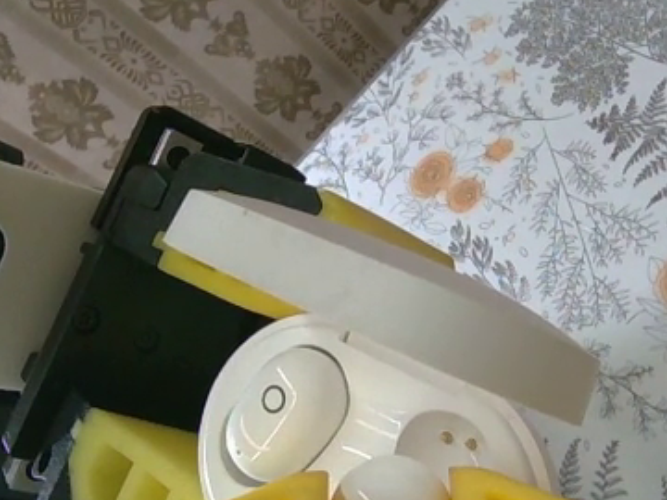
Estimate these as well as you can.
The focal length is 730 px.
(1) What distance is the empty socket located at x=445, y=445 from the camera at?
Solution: Looks like 10.2 cm.
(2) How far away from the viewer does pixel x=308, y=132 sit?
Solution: Pixel x=308, y=132 sits about 73.5 cm away.
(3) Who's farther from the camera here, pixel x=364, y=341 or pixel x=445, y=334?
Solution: Pixel x=364, y=341, by depth.
